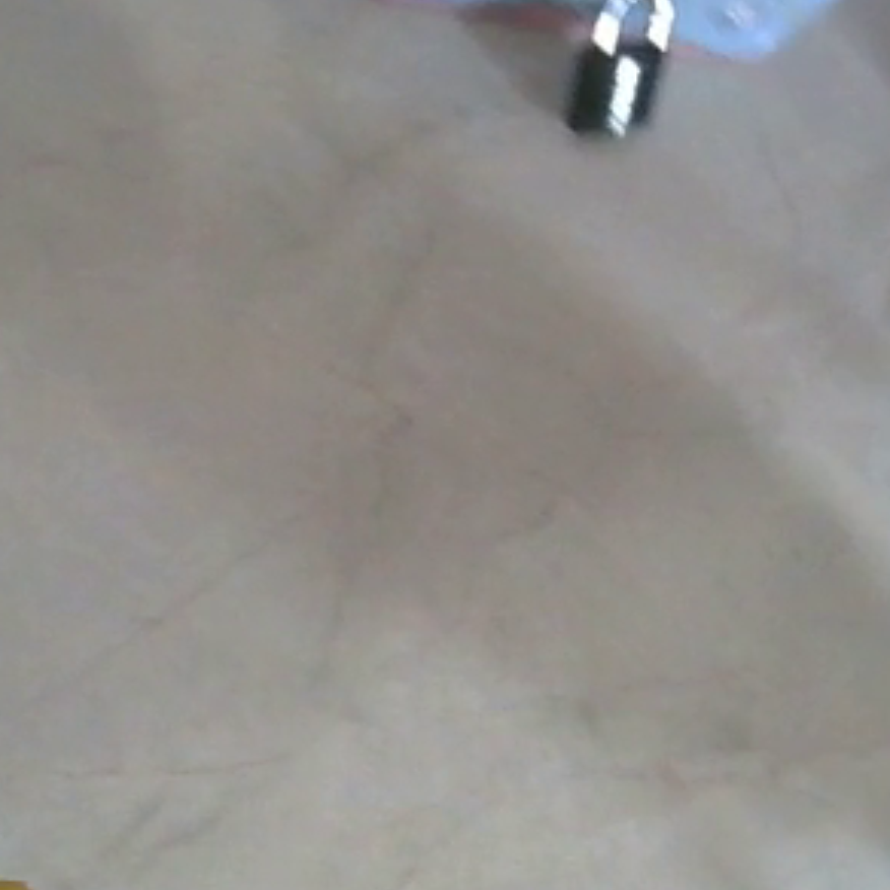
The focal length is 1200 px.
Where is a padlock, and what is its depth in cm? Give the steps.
Position in the image: (617, 80)
Opposite edges: (585, 46), (661, 66)
Size in the image = sqrt((661 - 585)^2 + (66 - 46)^2) = 79 px
True size: about 2.7 cm
Distance = focal length * true size / size in the image = 1200 * 2.7 / 79 = 41.0 cm
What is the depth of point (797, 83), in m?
0.463
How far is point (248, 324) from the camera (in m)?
0.345
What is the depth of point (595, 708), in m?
0.371
